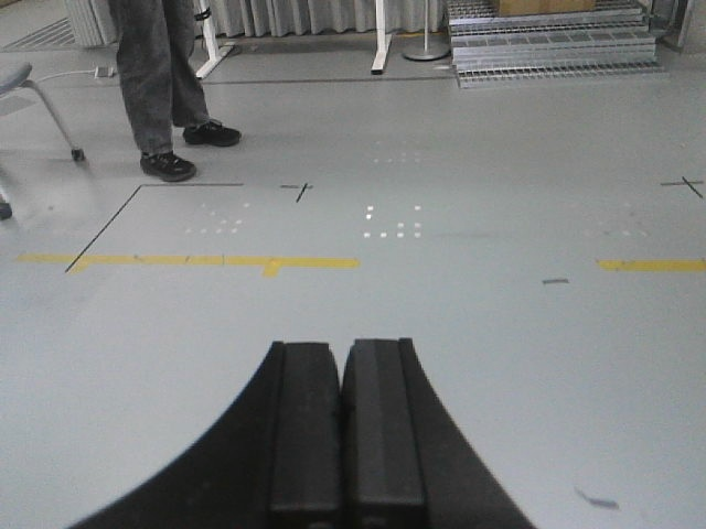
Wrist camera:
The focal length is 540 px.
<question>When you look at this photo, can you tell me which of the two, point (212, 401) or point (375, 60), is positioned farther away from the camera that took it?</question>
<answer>point (375, 60)</answer>
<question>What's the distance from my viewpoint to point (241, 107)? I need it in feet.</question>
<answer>9 feet</answer>
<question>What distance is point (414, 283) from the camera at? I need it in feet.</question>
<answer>5 feet</answer>
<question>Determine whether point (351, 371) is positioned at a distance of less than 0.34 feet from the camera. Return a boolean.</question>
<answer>false</answer>
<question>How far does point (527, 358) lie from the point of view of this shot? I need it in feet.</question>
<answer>4 feet</answer>
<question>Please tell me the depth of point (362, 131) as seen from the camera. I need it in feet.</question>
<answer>8 feet</answer>
